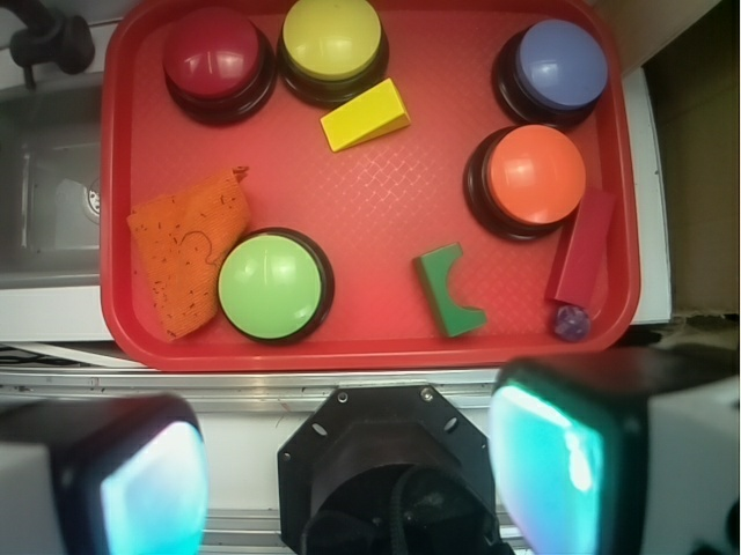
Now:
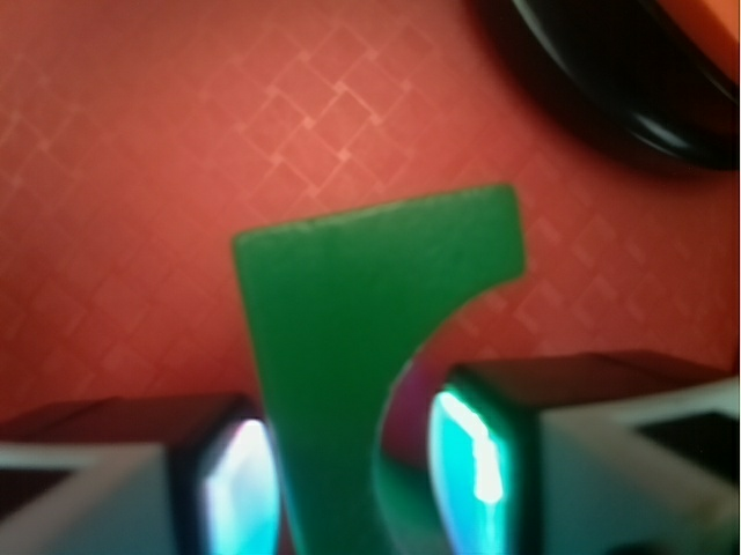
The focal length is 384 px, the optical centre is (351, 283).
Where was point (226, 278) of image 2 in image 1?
[410, 263]
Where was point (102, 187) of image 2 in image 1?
[383, 242]
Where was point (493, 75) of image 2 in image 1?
[472, 217]
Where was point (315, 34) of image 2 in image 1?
[430, 208]
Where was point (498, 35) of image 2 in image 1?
[473, 208]
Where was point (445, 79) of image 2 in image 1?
[460, 219]
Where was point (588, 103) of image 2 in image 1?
[492, 226]
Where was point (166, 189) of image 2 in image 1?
[397, 243]
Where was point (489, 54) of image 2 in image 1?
[471, 212]
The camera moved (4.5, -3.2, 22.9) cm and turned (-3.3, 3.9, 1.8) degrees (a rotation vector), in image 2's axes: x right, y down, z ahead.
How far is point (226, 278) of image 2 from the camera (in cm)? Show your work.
Same point in image 1: (410, 263)
Lens distortion: small
With the camera's turn undone = (410, 263) rotated by (3.3, -3.9, -1.8) degrees = (383, 240)
Parallax in x = 383 - 226 = 157 px
Pixels from centre = 383 - 351 = 32 px
Depth = (focal length × move right - pixels from centre × move ahead) / parallax = (384 × 4.5 - 32 × 22.9) / 157 = (1728 - 732.8) / 157 = 995.2 / 157 = 6.3 cm
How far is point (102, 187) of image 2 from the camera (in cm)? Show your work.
Same point in image 1: (383, 242)
Lens distortion: too large to triangulate
Estimated depth ≈ 6.3 cm
